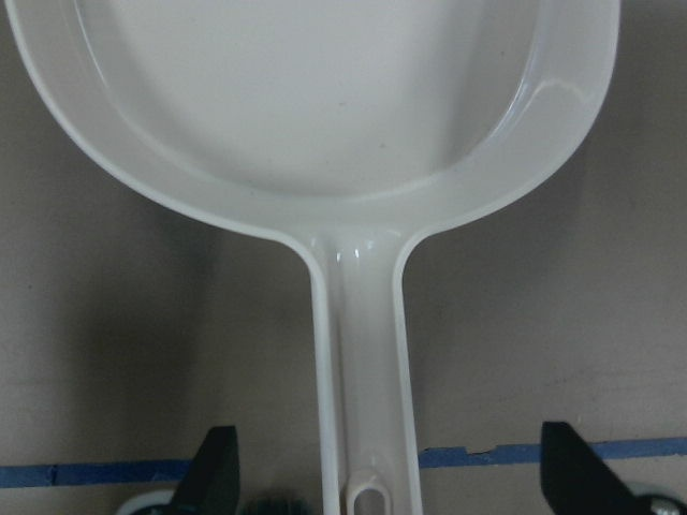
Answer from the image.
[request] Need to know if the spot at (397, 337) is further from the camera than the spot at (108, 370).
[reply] No
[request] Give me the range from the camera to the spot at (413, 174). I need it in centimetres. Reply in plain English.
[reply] Along the camera's viewing axis, the spot at (413, 174) is 22.9 centimeters out.
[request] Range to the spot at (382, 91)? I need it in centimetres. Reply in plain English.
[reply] The spot at (382, 91) has a depth from the camera of 22.4 centimeters.
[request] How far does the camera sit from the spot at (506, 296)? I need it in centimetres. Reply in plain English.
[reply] The range from the camera to the spot at (506, 296) is 24.3 centimeters.
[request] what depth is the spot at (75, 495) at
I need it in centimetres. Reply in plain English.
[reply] The spot at (75, 495) is at a depth of 22.0 centimeters.
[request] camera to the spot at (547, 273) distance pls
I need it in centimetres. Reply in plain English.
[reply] Measured from the camera, the spot at (547, 273) is 24.5 centimeters away.
